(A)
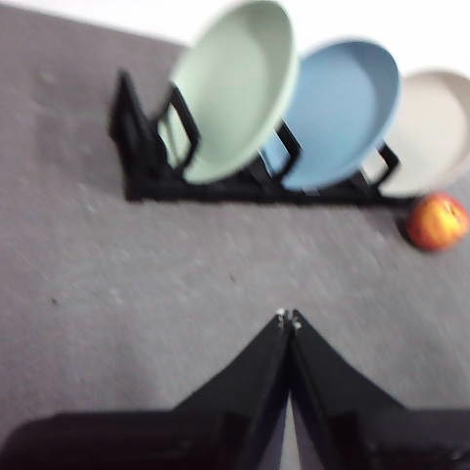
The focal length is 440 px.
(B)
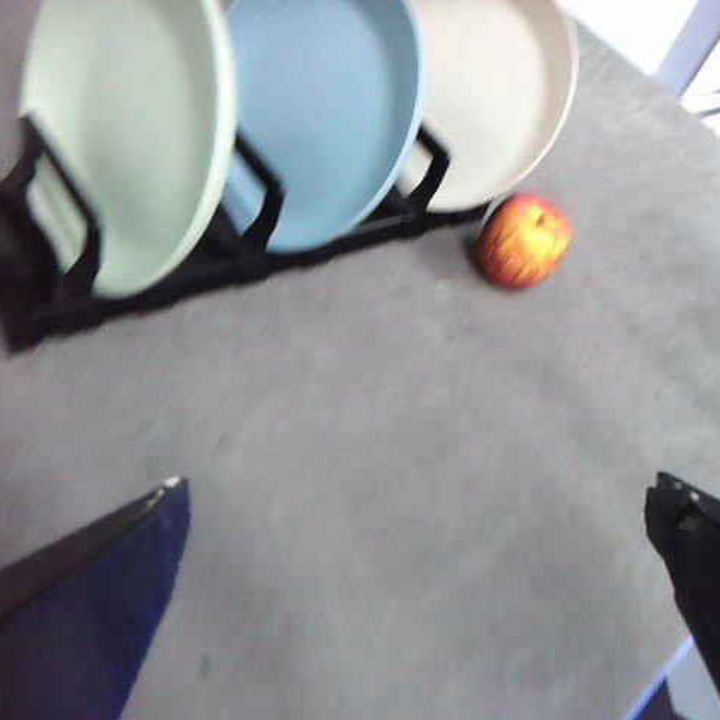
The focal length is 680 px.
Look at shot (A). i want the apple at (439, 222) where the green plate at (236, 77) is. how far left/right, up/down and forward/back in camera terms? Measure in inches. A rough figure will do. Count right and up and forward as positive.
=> -9, 6, -2
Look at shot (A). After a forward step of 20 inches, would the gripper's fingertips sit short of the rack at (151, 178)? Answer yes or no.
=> No
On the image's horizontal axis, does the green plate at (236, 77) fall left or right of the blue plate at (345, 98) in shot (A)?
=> left
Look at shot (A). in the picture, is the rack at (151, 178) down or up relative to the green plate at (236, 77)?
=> down
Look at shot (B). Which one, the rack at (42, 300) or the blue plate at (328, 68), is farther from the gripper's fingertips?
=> blue plate
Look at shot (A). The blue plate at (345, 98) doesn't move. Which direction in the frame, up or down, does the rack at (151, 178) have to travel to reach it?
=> up
